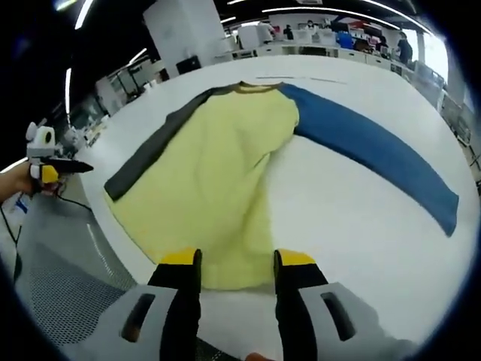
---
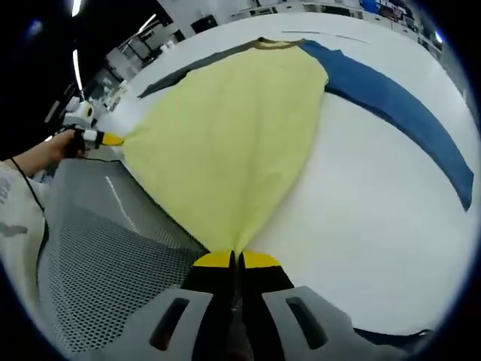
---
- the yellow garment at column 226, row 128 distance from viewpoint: 18.9 centimeters
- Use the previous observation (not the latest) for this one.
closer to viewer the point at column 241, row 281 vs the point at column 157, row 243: the point at column 241, row 281
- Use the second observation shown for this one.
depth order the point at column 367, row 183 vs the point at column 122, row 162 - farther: the point at column 122, row 162
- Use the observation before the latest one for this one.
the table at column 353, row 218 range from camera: 11.6 centimeters
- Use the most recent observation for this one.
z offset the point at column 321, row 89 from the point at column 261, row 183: 2.3 centimeters
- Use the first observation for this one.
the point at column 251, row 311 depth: 9.2 centimeters
